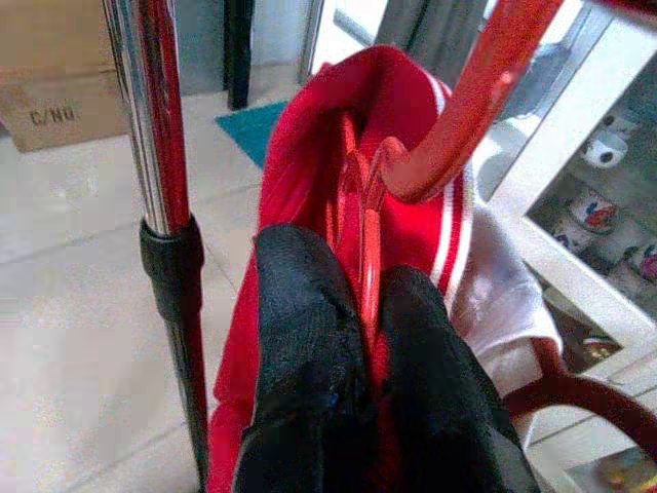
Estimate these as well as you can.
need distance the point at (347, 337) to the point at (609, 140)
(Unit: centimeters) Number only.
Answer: 64.9
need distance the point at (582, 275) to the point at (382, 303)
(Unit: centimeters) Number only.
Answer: 68.1
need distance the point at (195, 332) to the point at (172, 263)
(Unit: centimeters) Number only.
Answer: 8.4
